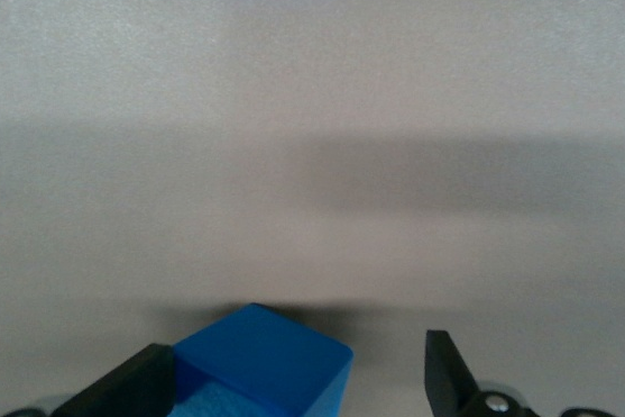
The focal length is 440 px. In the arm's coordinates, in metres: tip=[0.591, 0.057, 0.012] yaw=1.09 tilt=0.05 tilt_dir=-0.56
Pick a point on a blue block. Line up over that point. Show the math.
Blue block: at (259, 378)
Spot straight below the gripper: (303, 341)
Offset right in the image ~ -0.013 m
Offset up in the image ~ 0.000 m
Image right, in the arm's axes = (cos(yaw), sin(yaw)) = (cos(1.09), sin(1.09)) = (0.462, 0.887)
Image up, in the arm's axes = (-sin(yaw), cos(yaw)) = (-0.887, 0.462)
Move = offset right * image right + offset up * image up = -0.013 * (0.462, 0.887) + 0.000 * (-0.887, 0.462) = (-0.006, -0.012) m
Goal = tip + move = (0.591, 0.057) + (-0.006, -0.012) = (0.585, 0.045) m
Length of the move = sqrt((-0.006)**2 + (-0.012)**2) = 0.013 m
Lined up already (within 0.02 m)? 0.013 < 0.02, so yes
